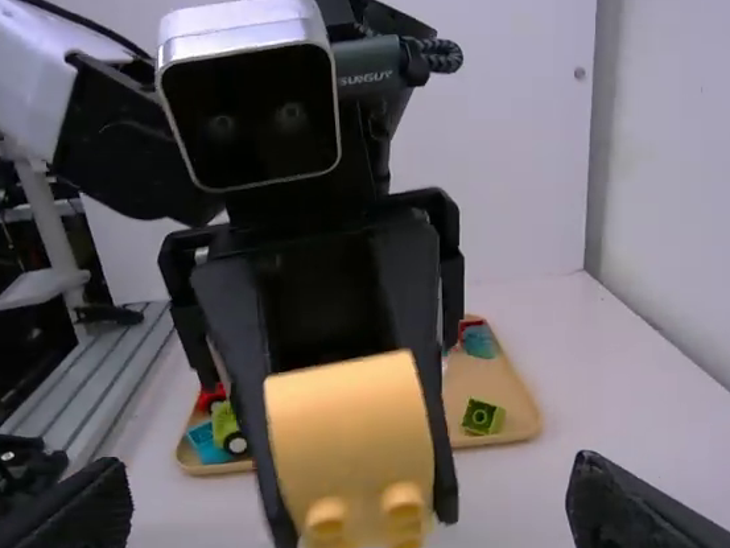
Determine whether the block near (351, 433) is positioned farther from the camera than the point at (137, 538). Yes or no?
no
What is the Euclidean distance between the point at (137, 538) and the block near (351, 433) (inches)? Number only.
17.2
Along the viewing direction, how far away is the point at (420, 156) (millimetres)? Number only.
791
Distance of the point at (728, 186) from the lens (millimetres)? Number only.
555
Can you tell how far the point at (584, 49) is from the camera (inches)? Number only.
29.6
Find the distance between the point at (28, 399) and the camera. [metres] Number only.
0.649
